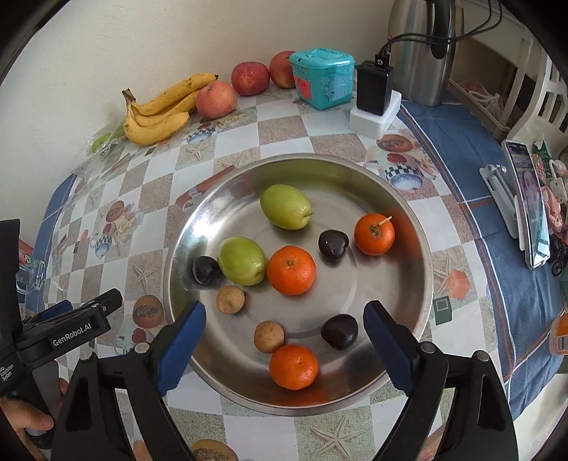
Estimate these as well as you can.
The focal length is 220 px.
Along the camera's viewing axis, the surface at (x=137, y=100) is 35.2cm out.
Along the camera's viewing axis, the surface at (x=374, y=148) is 24.1cm out.
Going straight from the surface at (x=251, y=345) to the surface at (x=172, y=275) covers 9.7cm.
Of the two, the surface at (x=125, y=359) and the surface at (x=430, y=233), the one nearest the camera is the surface at (x=125, y=359).
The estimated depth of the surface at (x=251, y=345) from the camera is 17.6cm.
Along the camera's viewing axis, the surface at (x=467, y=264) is 16.4cm out.
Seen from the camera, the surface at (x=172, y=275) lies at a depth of 18.4cm.
